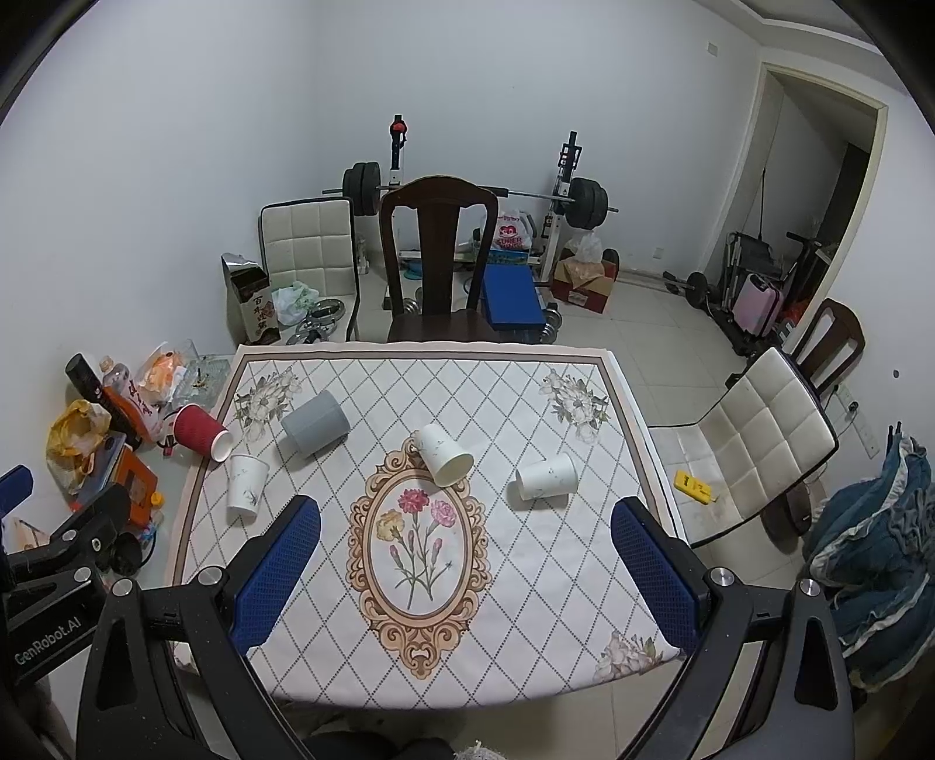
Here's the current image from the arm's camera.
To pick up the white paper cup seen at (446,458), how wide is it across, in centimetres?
6.0 centimetres
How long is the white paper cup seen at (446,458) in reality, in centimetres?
10.7 centimetres
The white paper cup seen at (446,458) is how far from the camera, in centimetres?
53.9 centimetres
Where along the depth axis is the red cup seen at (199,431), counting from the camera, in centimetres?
51.8 centimetres
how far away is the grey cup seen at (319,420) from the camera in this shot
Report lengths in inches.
21.9 inches
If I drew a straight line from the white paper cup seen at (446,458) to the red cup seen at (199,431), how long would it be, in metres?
0.449 metres
